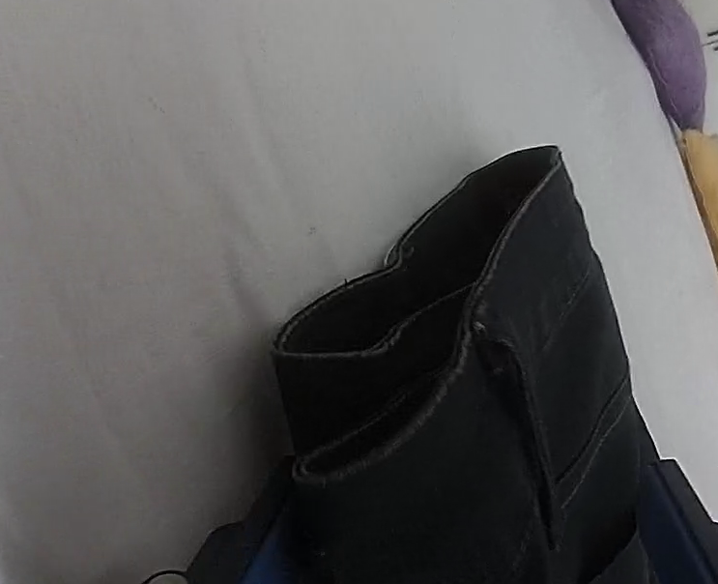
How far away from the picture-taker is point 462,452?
0.322 feet

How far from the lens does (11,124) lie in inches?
3.90

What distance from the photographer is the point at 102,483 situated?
0.098 metres

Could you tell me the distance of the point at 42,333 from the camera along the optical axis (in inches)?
3.80

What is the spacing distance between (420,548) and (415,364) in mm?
37

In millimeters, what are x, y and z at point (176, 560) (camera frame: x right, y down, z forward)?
(-37, 49, 103)

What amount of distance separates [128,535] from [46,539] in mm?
16

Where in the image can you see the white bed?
(130,62)

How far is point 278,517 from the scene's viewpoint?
0.329 feet

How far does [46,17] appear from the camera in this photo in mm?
108

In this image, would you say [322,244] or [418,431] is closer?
[418,431]

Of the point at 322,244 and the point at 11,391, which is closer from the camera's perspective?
the point at 11,391

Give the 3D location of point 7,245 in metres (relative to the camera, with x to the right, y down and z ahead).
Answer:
(-0.063, -0.009, 0.095)

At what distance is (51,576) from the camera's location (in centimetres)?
8.4

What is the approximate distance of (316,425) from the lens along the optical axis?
0.122 meters
